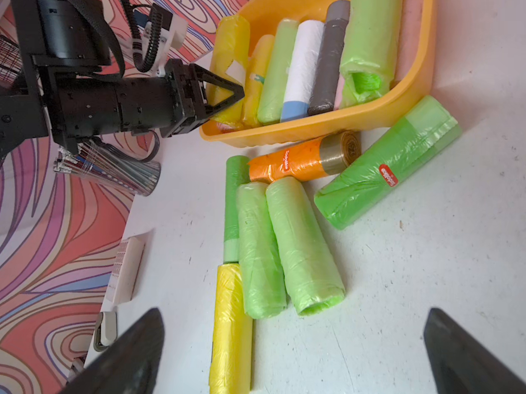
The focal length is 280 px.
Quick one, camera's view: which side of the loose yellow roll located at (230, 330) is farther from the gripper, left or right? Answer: left
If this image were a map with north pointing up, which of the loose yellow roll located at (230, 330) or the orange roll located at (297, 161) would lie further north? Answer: the orange roll
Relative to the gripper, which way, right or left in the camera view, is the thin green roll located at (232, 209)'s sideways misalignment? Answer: left
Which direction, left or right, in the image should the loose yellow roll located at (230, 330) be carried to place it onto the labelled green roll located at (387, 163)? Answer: right
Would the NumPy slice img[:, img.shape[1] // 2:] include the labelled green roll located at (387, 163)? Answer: yes
